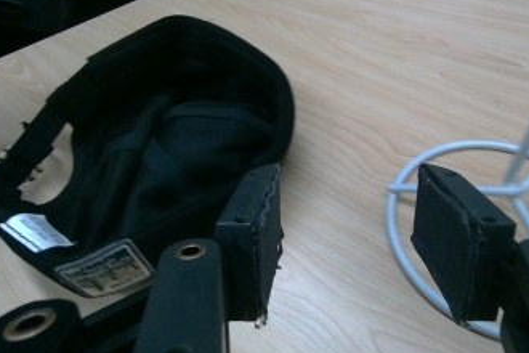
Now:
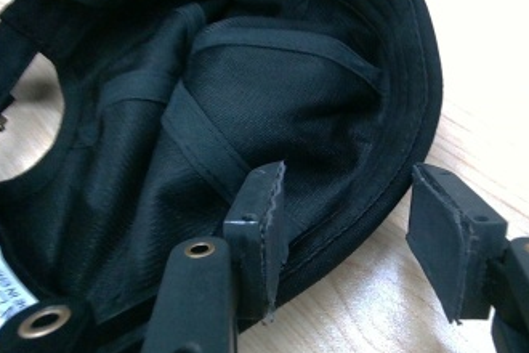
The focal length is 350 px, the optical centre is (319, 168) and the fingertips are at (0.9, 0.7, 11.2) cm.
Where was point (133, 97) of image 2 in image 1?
[126, 148]
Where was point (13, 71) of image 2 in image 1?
[51, 135]
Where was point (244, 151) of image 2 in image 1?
[190, 173]
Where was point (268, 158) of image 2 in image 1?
[204, 176]
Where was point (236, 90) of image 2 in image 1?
[186, 140]
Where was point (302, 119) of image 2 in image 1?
[224, 154]
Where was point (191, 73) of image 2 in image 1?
[160, 132]
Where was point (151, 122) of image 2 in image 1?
[134, 163]
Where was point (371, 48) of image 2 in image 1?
[270, 118]
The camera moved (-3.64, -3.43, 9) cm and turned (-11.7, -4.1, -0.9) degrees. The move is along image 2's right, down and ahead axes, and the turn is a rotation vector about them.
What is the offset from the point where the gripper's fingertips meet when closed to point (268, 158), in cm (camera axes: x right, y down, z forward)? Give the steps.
In image 1: (204, 176)
Lens distortion: small
With the camera's turn undone = (204, 176) rotated by (11.7, 4.1, 0.9) degrees = (230, 103)
Disparity in y = 103 - 158 = -55 px
Pixels from centre = 103 - 168 = -65 px
Depth = (focal length · move down - pixels from centre · move ahead) / disparity = (350 · (-3.43) - (-65) · 9) / (-55) = (-1200.5 - (-585)) / (-55) = -615.5 / (-55) = 11.2 cm
Right of the camera = (x - centre x) · depth / focal length = (268 - 319) · 11.2 / 350 = -1.6 cm
Down from the camera = (y - centre y) · depth / focal length = (158 - 168) · 11.2 / 350 = -0.3 cm
Offset = (right, down, depth) - fingertips = (-1.6, -0.3, 11.2) - (0.9, 0.7, 11.2) = (-2.5, -1.0, 0.0) cm
Between the fingers? maybe
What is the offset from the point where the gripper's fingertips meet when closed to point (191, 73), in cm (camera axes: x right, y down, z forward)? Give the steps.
In image 1: (160, 132)
Lens distortion: small
With the camera's turn undone = (160, 132) rotated by (11.7, 4.1, 0.9) degrees = (184, 57)
Disparity in y = 57 - 73 = -16 px
Pixels from centre = 57 - 168 = -111 px
Depth = (focal length · move down - pixels from centre · move ahead) / disparity = (350 · (-3.43) - (-111) · 9) / (-16) = (-1200.5 - (-999)) / (-16) = -201.5 / (-16) = 12.6 cm
Right of the camera = (x - centre x) · depth / focal length = (191 - 319) · 12.6 / 350 = -4.6 cm
Down from the camera = (y - centre y) · depth / focal length = (73 - 168) · 12.6 / 350 = -3.4 cm
Offset = (right, down, depth) - fingertips = (-4.6, -3.4, 12.6) - (0.9, 0.7, 11.2) = (-5.5, -4.1, 1.4) cm
Between the fingers? no
